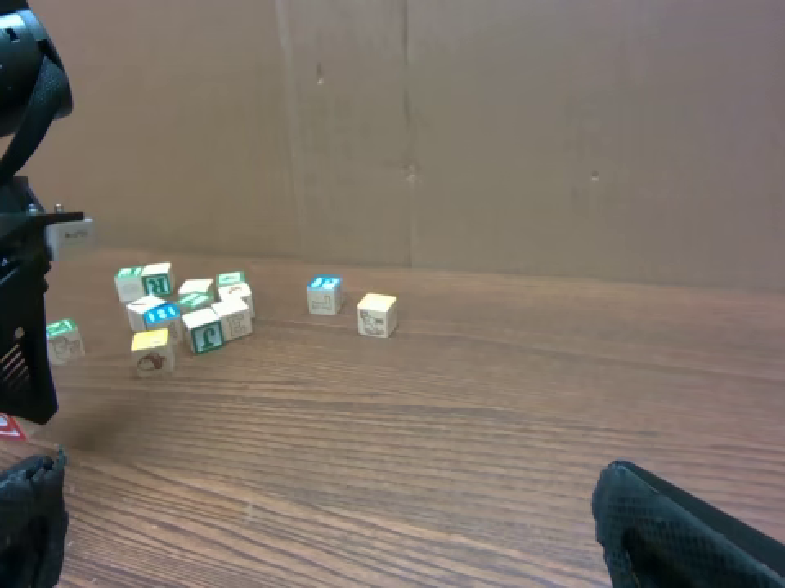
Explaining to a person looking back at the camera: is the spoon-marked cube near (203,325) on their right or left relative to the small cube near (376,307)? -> Right
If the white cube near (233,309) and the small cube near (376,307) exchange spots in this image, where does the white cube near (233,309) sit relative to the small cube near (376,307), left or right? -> Right
